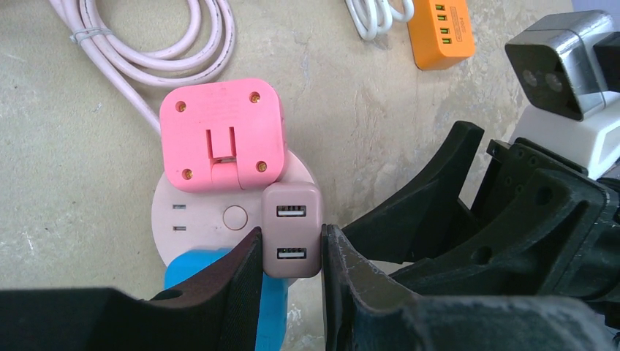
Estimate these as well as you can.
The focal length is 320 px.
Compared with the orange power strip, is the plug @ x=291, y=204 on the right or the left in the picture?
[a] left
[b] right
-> [a]
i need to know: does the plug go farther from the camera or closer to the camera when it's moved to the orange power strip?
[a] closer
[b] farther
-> [b]
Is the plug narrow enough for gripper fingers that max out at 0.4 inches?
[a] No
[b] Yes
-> [a]
